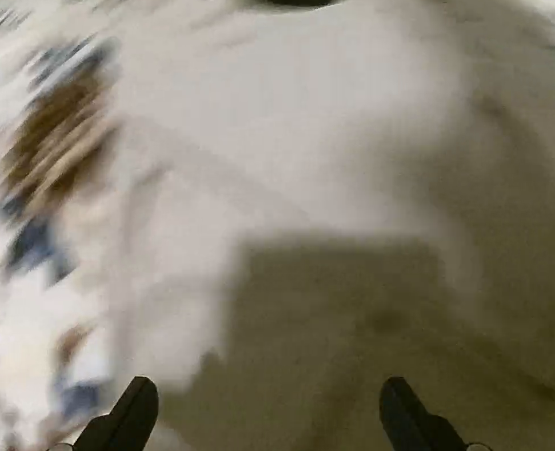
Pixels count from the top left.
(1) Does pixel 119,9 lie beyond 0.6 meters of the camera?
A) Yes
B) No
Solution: B) No
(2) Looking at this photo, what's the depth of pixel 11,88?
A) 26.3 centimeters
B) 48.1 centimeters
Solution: A) 26.3 centimeters
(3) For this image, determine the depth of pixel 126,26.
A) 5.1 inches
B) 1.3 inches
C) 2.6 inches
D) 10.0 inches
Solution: D) 10.0 inches
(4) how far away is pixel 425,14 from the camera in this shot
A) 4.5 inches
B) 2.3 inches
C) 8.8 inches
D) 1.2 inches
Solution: C) 8.8 inches
